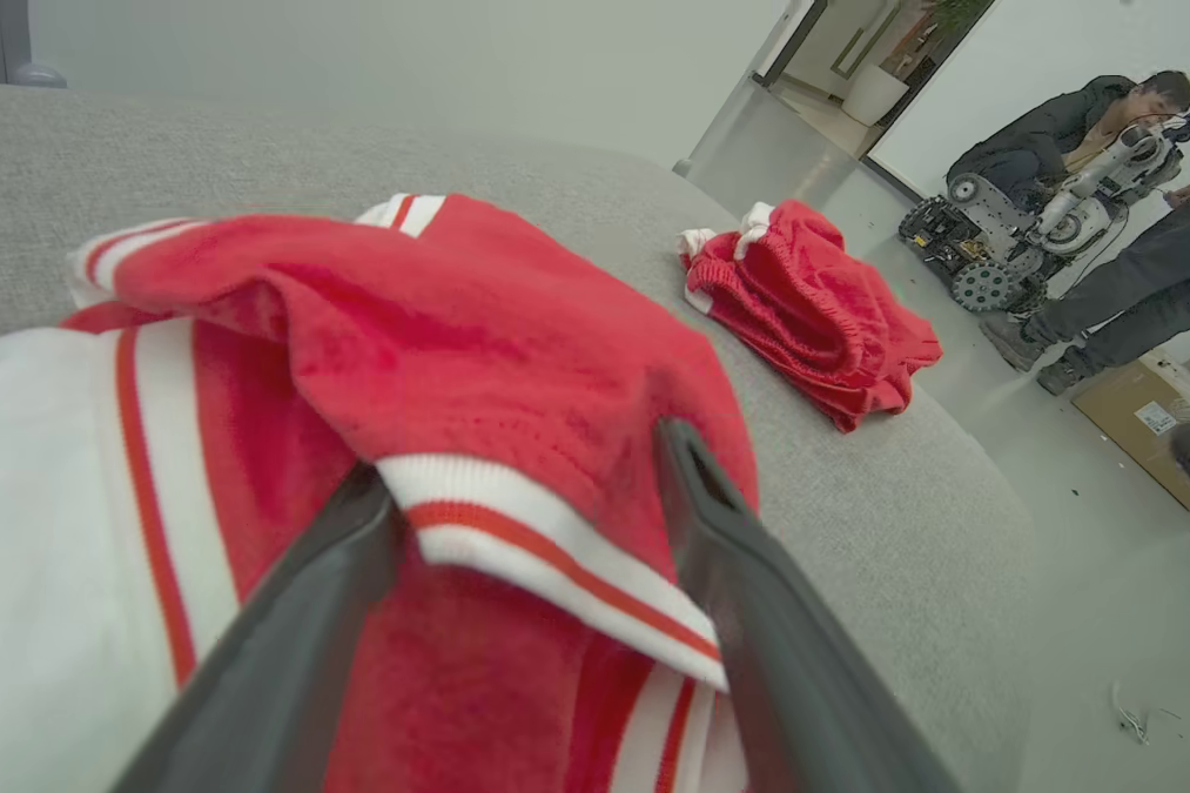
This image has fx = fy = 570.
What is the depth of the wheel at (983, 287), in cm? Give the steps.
Physical size ≈ 22.1 cm
Edges: (962, 270), (1007, 306)
Size in the image = √((1007 − 962)² + (306 − 270)²) = 58 px
Distance = focal length × physical size ÷ size in the image = 570 × 22.1 ÷ 58 = 217.2 cm
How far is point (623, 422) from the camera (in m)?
0.099
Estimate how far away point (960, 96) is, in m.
2.415
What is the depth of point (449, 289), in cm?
9.8
